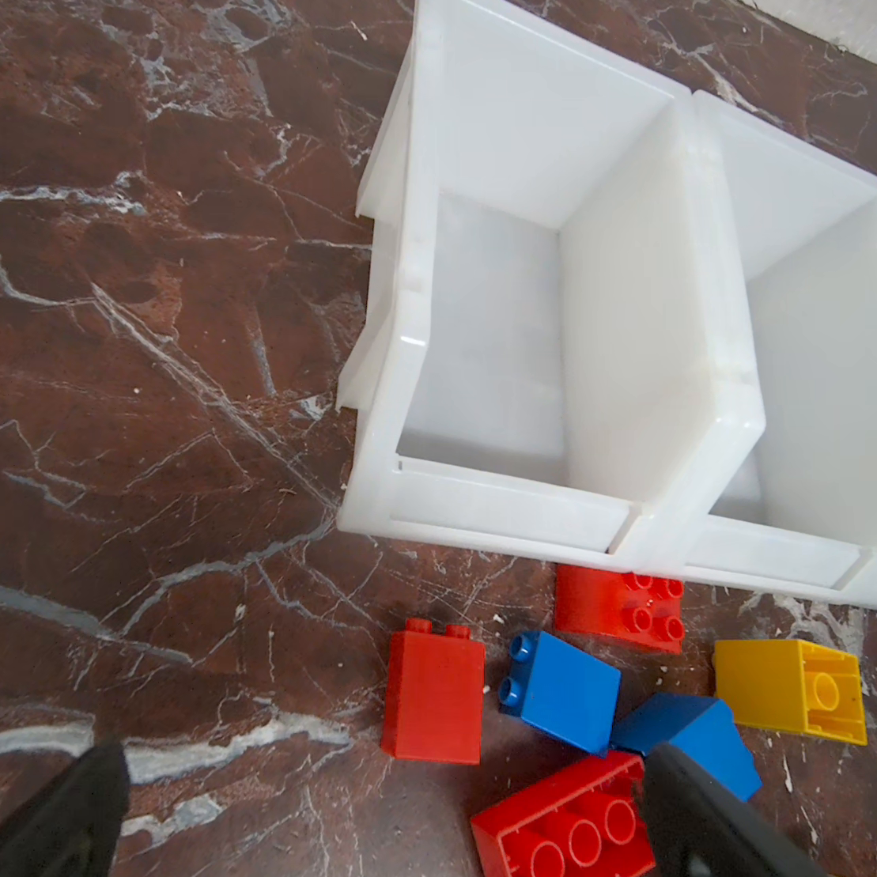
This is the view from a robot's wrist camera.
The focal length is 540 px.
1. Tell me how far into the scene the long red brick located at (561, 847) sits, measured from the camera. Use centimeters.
18.4 centimeters.
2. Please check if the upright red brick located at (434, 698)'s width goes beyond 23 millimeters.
Yes.
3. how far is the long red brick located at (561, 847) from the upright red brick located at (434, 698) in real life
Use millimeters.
64 millimeters.
